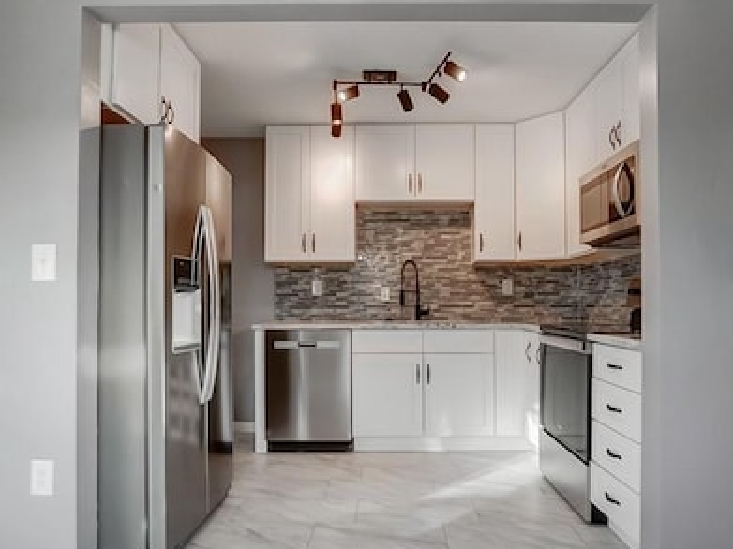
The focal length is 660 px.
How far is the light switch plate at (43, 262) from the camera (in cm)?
226.0
